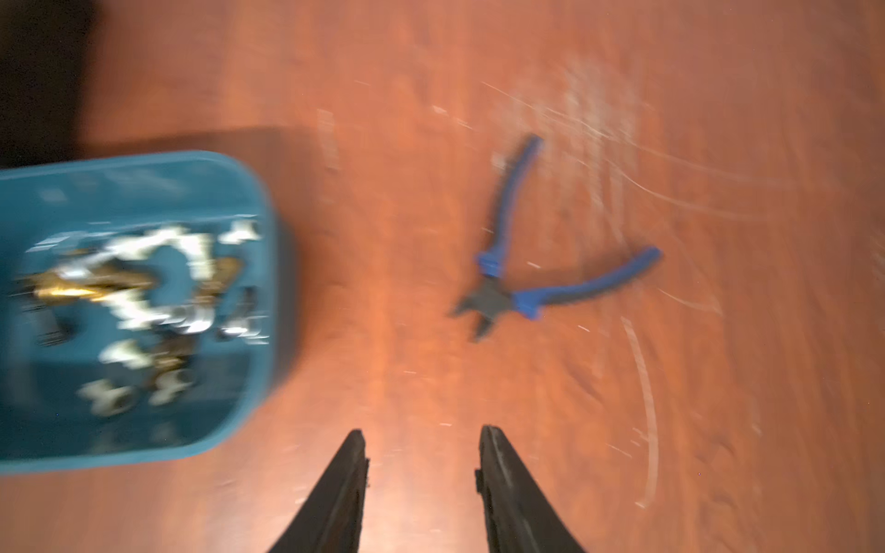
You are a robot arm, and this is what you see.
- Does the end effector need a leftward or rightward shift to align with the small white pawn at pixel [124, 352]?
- Looks like left.
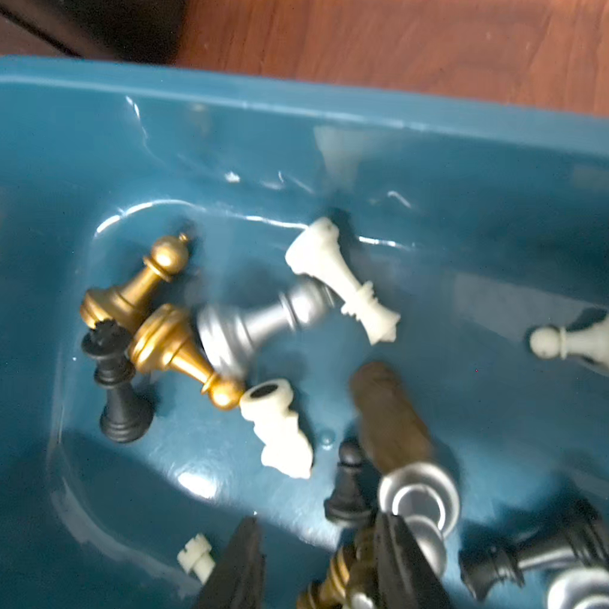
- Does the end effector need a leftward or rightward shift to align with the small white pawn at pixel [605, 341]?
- Looks like right.
